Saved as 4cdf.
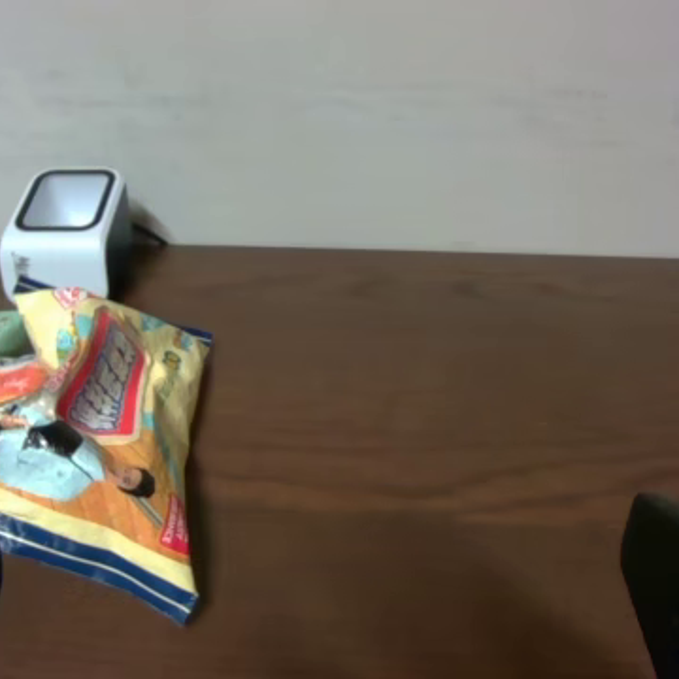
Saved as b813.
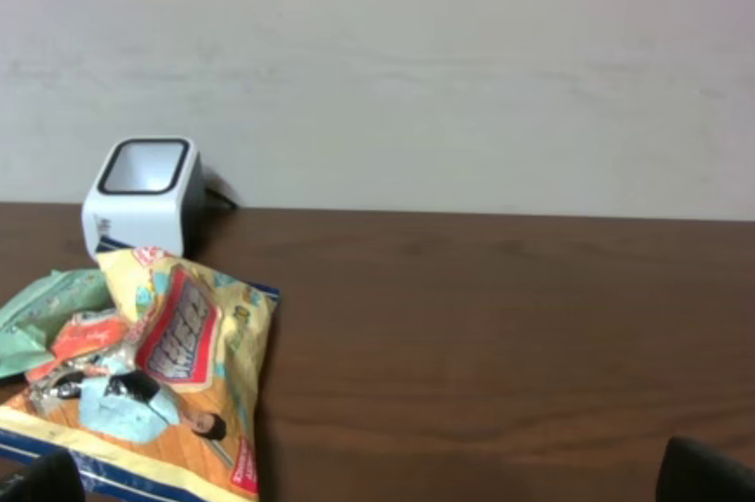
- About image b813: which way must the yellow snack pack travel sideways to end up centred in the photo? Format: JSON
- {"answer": "right"}
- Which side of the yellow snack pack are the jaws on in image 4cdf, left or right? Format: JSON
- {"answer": "right"}
